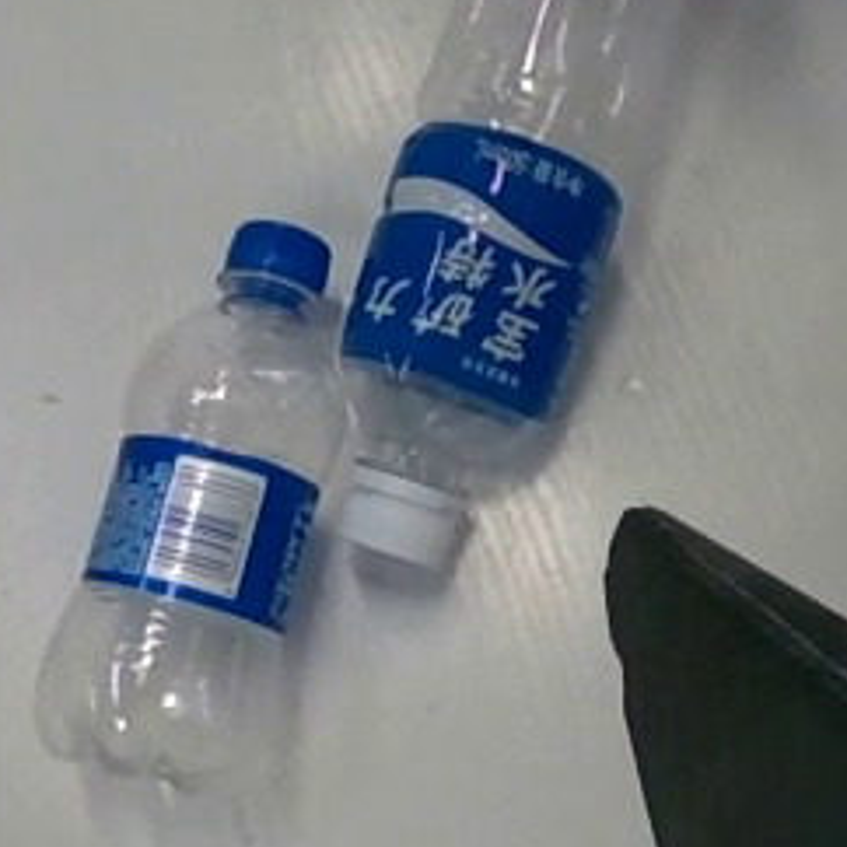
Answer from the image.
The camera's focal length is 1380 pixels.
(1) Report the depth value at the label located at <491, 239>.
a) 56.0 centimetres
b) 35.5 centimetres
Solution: b
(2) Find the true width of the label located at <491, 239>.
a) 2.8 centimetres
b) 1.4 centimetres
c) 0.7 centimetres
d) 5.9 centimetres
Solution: d
